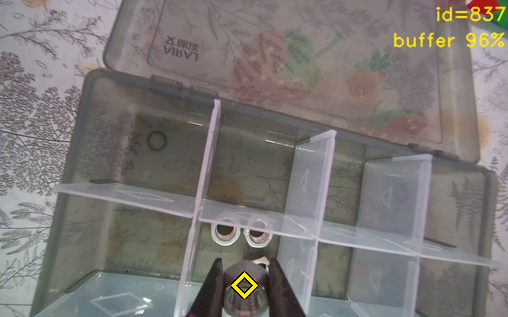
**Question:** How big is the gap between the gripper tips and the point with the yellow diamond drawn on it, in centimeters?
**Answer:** Roughly 1.1 centimetres.

